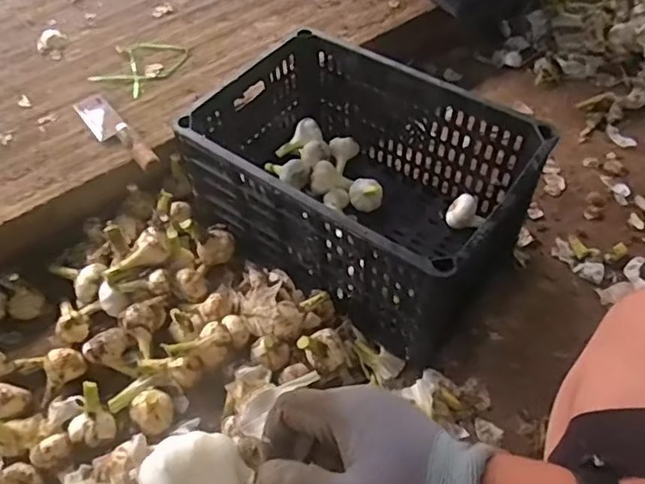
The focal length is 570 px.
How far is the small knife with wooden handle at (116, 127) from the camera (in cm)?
93.0
